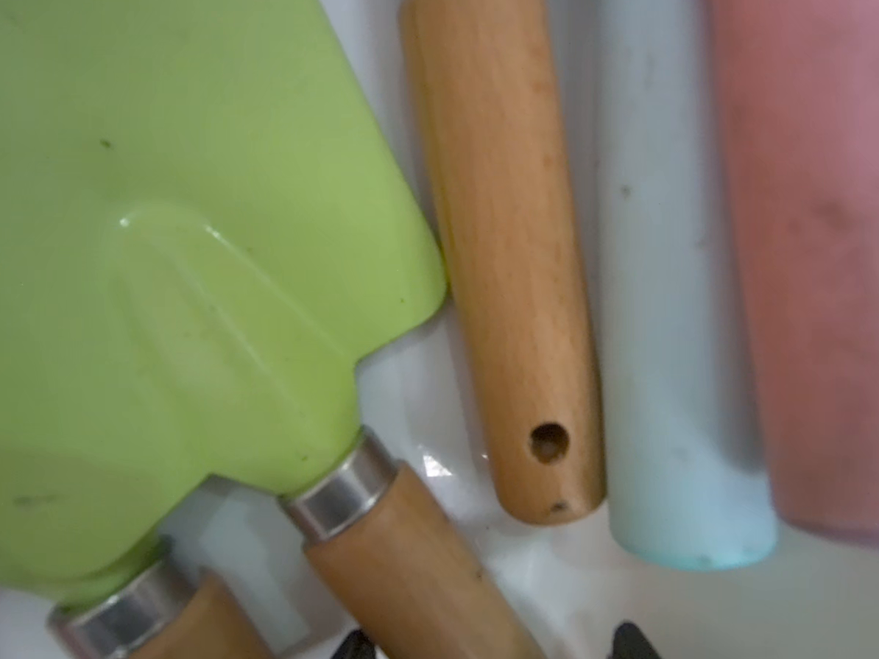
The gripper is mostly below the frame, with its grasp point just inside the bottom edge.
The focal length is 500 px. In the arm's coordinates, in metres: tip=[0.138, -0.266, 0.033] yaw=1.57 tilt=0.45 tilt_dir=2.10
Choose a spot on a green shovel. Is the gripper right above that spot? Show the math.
Green shovel: at (448, 605)
Going straight down, the gripper lands at: (493, 649)
Error right in the image ~ -0.009 m
Error up in the image ~ 0.014 m
Image right, in the arm's axes = (cos(yaw), sin(yaw)) = (cos(1.57), sin(1.57)) = (0.001, 1.000)
Image up, in the arm's axes = (-sin(yaw), cos(yaw)) = (-1.000, 0.001)
Move = error right * image right + error up * image up = -0.009 * (0.001, 1.000) + 0.014 * (-1.000, 0.001) = (-0.014, -0.009) m
Goal = tip + move = (0.138, -0.266) + (-0.014, -0.009) = (0.124, -0.275) m
Distance to move = sqrt((-0.014)**2 + (-0.009)**2) = 0.017 m
Lined up (within 0.02 m)? 0.017 < 0.02, so yes
